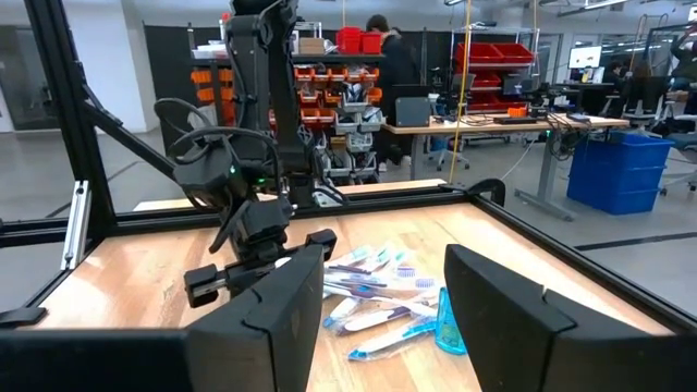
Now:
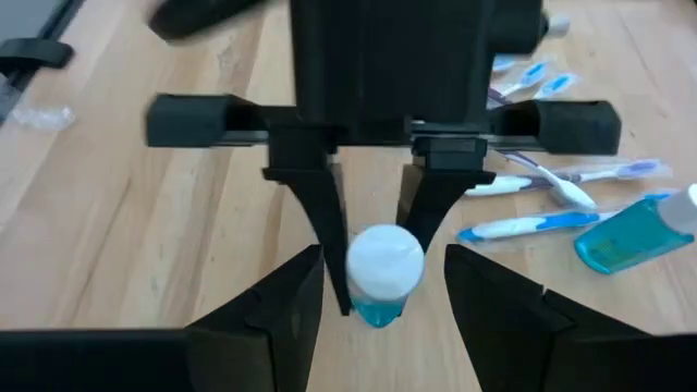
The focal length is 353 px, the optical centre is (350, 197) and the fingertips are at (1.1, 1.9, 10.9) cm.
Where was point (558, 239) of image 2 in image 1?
[422, 342]
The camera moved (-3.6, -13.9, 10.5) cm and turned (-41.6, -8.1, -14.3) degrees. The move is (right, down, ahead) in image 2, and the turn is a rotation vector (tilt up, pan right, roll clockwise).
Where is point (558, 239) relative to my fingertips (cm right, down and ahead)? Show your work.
Same point in image 1: (422, 342)
Lens distortion: small
With the camera's turn undone = (422, 342) rotated by (41.6, 8.1, 14.3) degrees = (468, 97)
Parallax in y = 97 − 239 = -142 px
Pixels from centre = 97 − 197 = -100 px
Depth = (focal length × move down − pixels from centre × move ahead) ÷ parallax = (353 × (-13.9) − (-100) × 10.5) ÷ (-142) = (-4906.7 − (-1050)) ÷ (-142) = -3856.7 ÷ (-142) = 27.2 cm
Right of the camera ≈ 16.2 cm
Down from the camera ≈ 3.3 cm
Offset = (right, down, depth) − fingertips = (16.2, 3.3, 27.2) − (1.1, 1.9, 10.9) = (15.1, 1.4, 16.3) cm
Between the fingers? no
